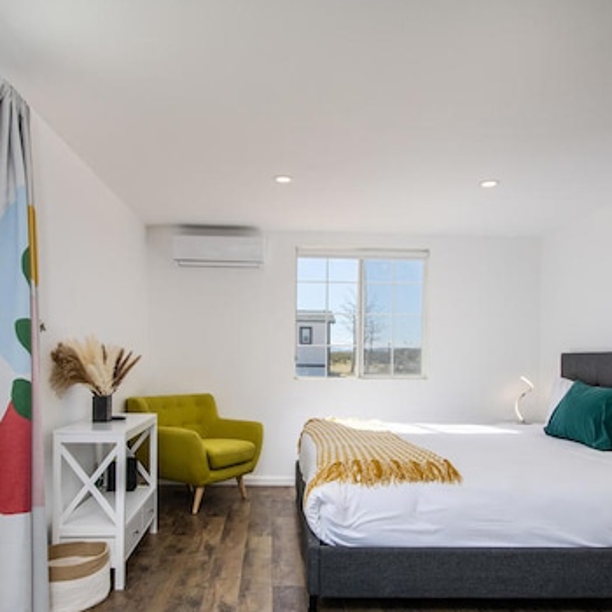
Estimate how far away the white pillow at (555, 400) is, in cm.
411.7
